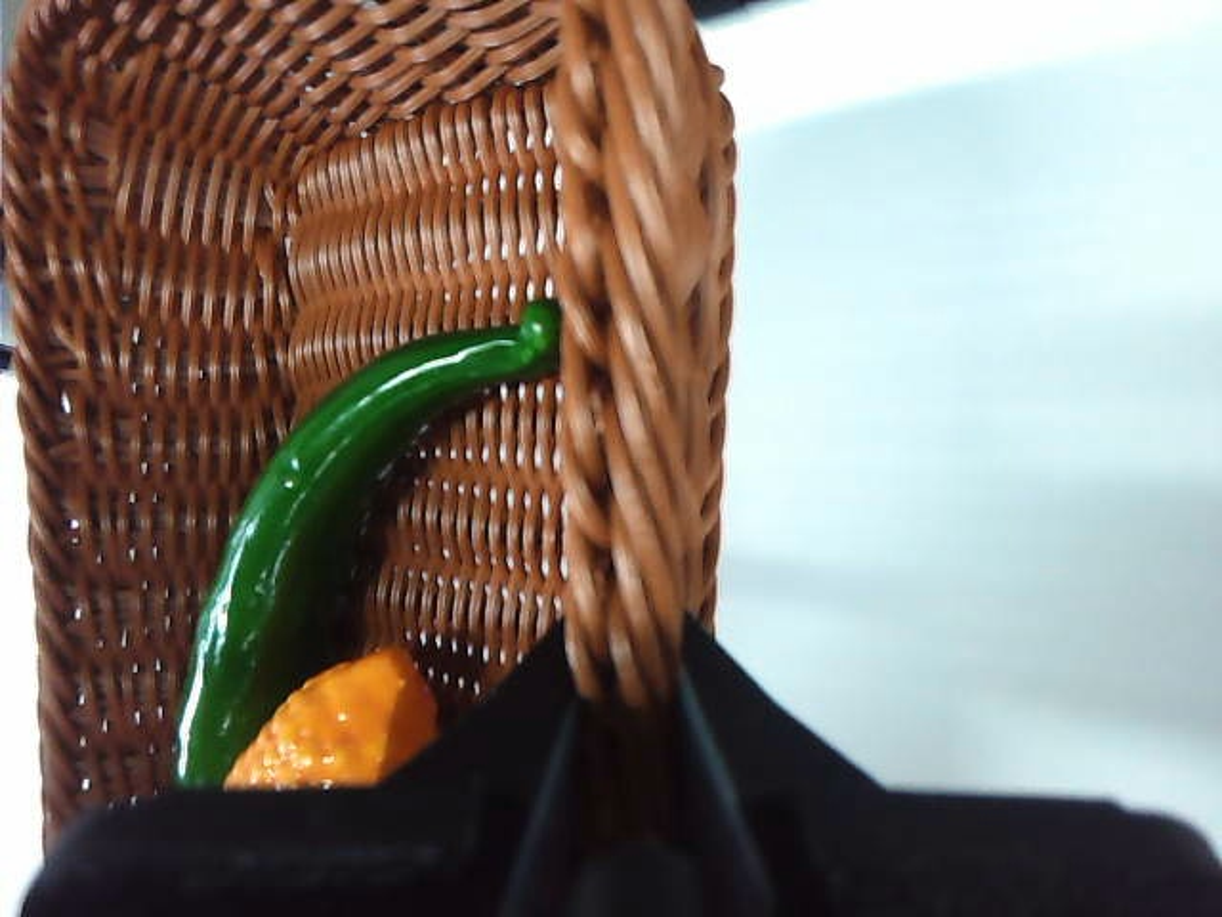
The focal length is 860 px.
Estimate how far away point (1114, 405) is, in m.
0.258
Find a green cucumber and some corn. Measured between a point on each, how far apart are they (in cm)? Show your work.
Green cucumber: at (304, 516), depth ≈ 19.6 cm
Corn: at (344, 726), depth ≈ 17.7 cm
Difference across the image ≈ 4.4 cm
Depth difference = 19.6 - 17.7 = 1.9 cm
Distance = √(difference across the image² + depth difference²) = √(4.4² + 1.9²) = 4.8 cm
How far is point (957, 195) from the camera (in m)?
0.309
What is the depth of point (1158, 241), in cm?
26.5
